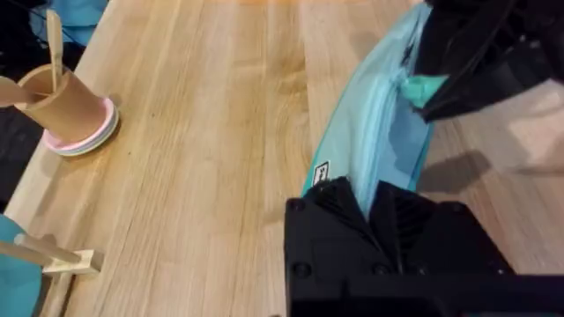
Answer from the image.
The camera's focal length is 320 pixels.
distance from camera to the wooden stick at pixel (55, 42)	291 mm.
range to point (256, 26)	426 mm.
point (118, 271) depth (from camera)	269 mm.
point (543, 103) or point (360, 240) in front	Point (360, 240).
